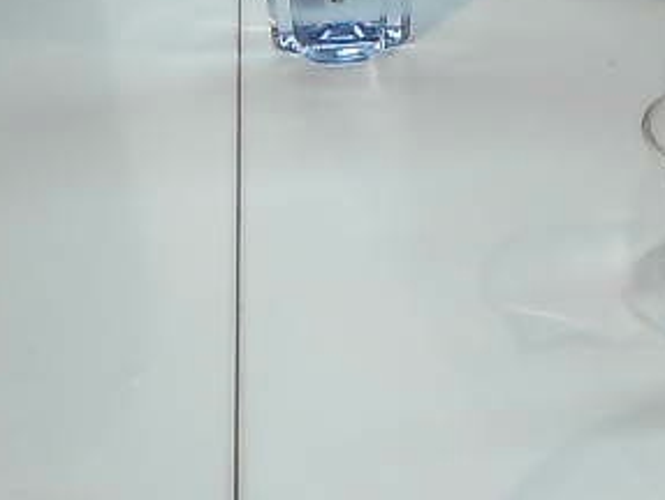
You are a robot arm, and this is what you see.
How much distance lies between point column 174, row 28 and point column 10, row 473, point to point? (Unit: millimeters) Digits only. 275
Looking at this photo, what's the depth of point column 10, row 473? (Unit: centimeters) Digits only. 26.9
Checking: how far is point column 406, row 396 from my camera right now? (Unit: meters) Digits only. 0.283
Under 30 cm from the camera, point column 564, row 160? no
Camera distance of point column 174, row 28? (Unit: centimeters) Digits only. 49.4
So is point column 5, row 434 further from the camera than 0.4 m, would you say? no
